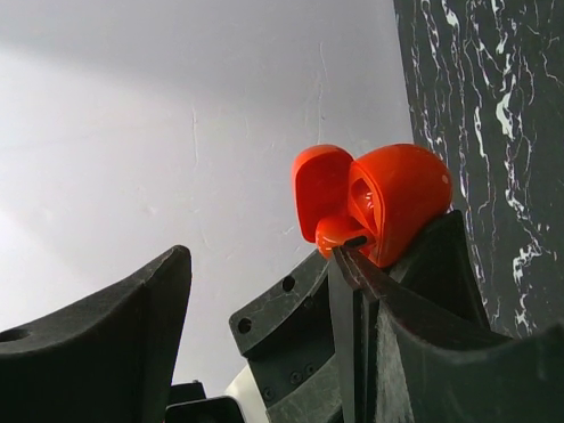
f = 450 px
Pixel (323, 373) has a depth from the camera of 19 centimeters.
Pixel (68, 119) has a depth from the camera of 67 centimeters.
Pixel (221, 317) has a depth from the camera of 71 centimeters.
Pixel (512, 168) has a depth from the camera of 41 centimeters.
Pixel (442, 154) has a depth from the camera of 57 centimeters.
